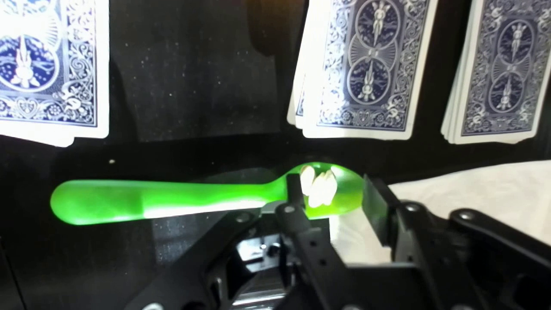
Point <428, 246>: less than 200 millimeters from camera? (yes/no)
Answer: yes
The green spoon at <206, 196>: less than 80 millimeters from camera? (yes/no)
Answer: no
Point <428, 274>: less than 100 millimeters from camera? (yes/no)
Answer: yes
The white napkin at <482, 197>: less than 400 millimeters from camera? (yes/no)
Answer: yes
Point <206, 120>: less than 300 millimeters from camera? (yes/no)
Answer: yes
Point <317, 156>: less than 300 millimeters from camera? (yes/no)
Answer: yes
